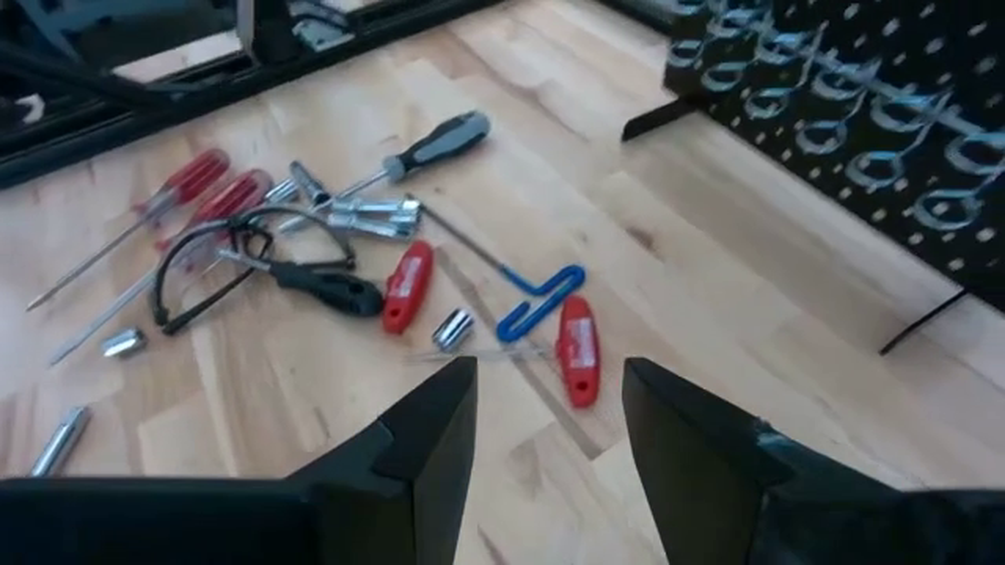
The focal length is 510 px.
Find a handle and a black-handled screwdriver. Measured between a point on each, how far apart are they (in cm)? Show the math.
Handle: at (459, 134), depth ≈ 44.4 cm
Black-handled screwdriver: at (347, 292), depth ≈ 34.5 cm
Difference across the image ≈ 15.3 cm
Depth difference = 44.4 - 34.5 = 9.9 cm
Total distance = sqrt(difference across the image^2 + depth difference^2) = sqrt(15.3^2 + 9.9^2) = 18.2 cm
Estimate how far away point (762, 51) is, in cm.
35.1
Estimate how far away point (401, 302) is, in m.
0.343
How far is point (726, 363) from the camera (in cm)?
31.1
